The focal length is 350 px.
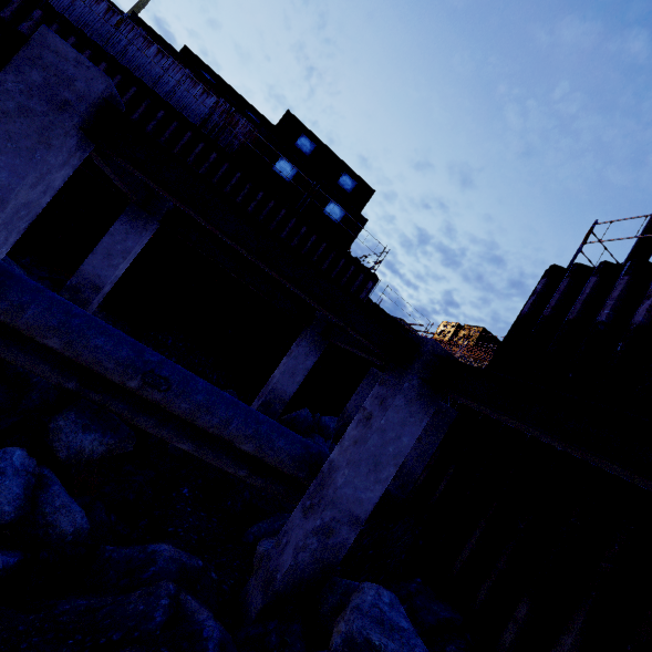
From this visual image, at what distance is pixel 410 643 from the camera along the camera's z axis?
3344mm

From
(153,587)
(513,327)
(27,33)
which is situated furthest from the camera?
(27,33)

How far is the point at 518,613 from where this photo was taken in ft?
14.0

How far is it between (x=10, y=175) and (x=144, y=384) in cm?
322

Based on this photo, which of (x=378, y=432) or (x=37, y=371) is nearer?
(x=378, y=432)

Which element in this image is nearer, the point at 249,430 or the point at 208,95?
the point at 249,430

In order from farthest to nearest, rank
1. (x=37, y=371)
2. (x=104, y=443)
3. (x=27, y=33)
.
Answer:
(x=27, y=33) > (x=104, y=443) > (x=37, y=371)

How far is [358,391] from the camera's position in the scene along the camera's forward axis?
52.1 feet

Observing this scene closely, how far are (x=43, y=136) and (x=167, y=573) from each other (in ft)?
16.1

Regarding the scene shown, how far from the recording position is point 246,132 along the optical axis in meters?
15.0

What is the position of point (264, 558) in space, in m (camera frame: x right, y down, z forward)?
(-0.84, 3.14, 4.86)

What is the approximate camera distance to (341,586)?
4.32 m

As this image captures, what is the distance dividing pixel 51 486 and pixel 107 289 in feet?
16.0

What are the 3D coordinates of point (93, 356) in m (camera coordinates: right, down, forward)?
(-3.38, 0.45, 5.23)

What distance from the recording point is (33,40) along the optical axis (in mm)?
3081

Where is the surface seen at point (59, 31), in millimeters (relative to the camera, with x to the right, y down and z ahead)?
(-8132, -8992, 10842)

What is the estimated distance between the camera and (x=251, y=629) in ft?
13.7

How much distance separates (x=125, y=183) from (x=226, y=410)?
417 cm

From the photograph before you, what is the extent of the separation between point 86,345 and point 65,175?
8.18 ft

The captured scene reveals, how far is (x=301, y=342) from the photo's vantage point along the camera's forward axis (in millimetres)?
9296

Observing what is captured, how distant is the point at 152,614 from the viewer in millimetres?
3552

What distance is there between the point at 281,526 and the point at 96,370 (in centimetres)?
425

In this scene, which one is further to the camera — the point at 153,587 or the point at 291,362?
the point at 291,362
